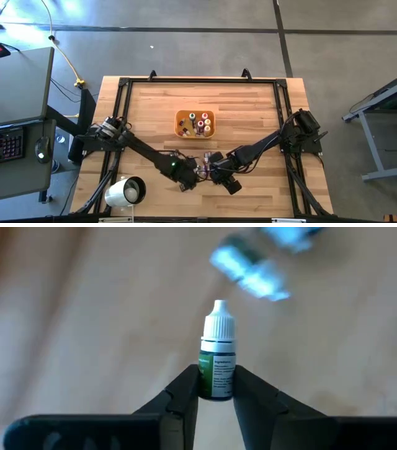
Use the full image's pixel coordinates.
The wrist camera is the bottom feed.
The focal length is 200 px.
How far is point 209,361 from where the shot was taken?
92mm

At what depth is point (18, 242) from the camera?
0.131 meters

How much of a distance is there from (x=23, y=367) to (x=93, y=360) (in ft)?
0.166

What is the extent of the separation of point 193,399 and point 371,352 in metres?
0.131

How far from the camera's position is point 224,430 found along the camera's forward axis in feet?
0.459

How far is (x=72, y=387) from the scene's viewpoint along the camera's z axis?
0.140 meters

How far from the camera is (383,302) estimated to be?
5.06 inches

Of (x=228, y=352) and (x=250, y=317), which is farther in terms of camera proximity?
(x=250, y=317)

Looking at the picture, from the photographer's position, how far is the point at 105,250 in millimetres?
130

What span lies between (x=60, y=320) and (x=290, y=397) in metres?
0.147

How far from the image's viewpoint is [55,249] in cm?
13.1

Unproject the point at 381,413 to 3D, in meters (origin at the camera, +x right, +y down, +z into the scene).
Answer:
(0.124, 0.050, 0.136)

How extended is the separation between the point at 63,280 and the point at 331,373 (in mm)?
190

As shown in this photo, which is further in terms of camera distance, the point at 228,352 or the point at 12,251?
the point at 12,251

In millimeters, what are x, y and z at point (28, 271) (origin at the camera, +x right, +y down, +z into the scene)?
(-114, -46, 133)

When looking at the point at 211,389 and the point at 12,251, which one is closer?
the point at 211,389

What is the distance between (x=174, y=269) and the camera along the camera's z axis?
0.427 feet
